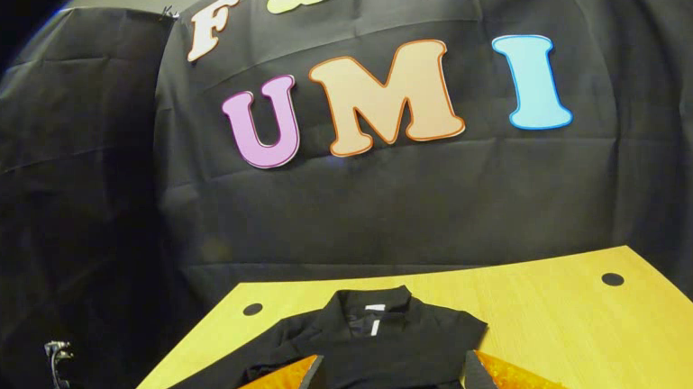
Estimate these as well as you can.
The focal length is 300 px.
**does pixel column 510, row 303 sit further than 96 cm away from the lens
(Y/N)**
N

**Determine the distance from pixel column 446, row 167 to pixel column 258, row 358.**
65.5 cm

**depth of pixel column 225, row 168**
93.0 cm

